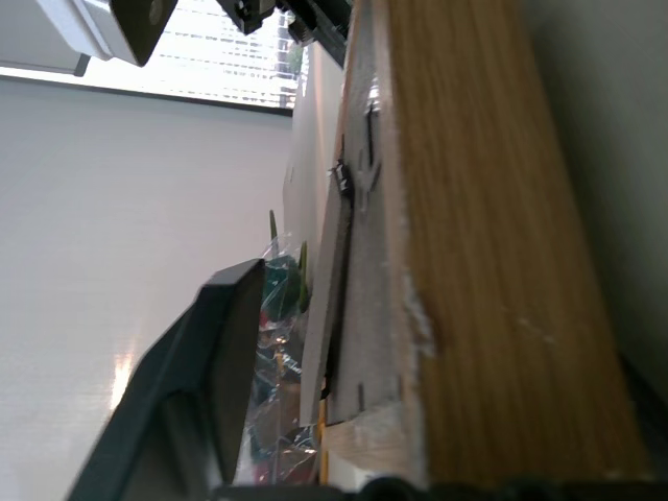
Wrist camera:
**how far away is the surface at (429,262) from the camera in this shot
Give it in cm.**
6.2 centimeters

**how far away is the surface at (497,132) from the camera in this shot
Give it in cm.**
6.6 centimeters

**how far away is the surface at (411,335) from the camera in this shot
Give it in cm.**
6.0 centimeters

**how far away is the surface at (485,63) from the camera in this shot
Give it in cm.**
7.0 centimeters

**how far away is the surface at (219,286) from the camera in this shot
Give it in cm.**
8.0 centimeters

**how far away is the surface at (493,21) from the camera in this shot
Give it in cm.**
7.2 centimeters

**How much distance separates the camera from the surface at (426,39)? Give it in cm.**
7.2 centimeters

